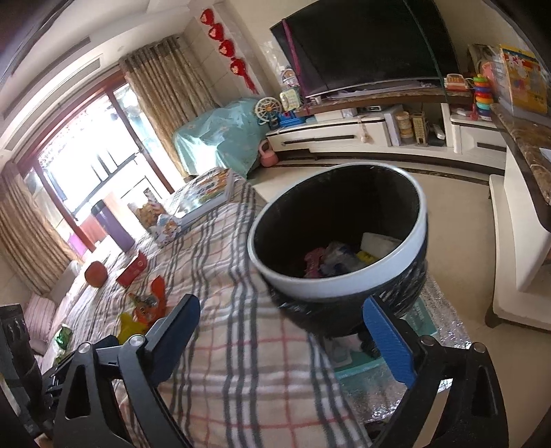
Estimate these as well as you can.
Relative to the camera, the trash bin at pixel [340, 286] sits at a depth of 16 cm.
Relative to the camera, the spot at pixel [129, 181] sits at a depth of 312 cm.
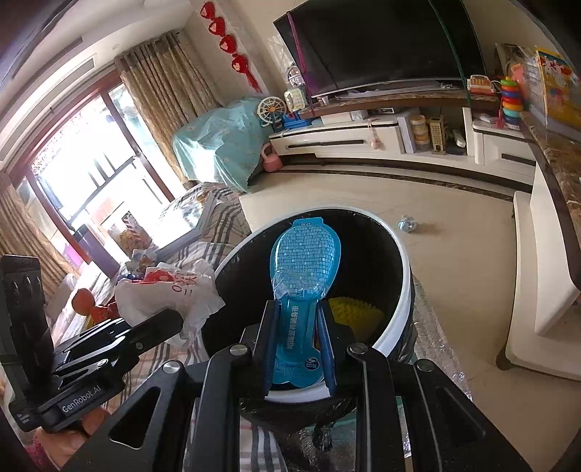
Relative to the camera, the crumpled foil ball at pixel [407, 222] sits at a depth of 84 cm.
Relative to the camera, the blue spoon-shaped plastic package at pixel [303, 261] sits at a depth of 13 cm.
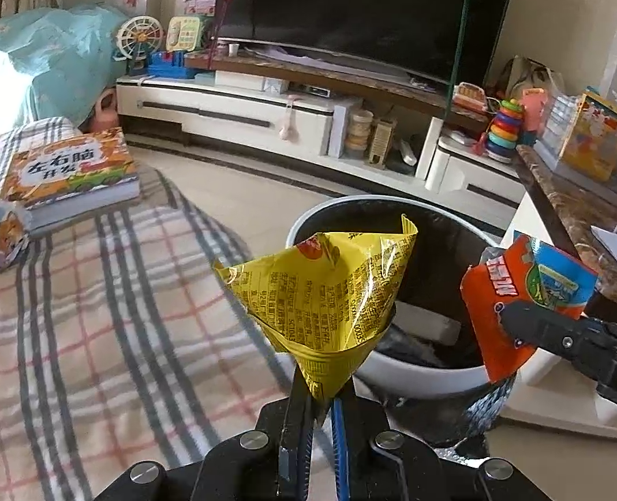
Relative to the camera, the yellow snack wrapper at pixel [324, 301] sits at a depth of 10 cm.
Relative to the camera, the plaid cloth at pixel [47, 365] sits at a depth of 17 cm.
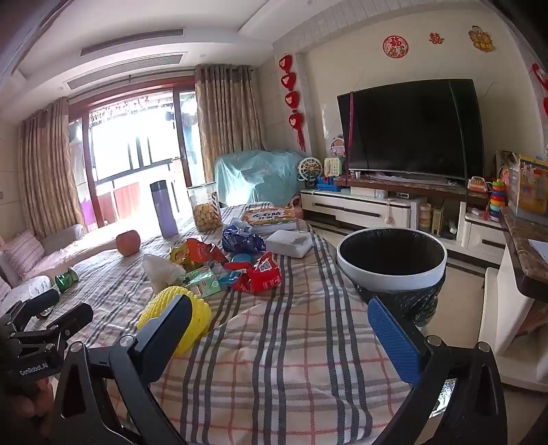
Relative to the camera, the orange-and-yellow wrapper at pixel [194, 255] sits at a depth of 38 cm.
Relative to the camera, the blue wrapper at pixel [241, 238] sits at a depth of 41 cm.
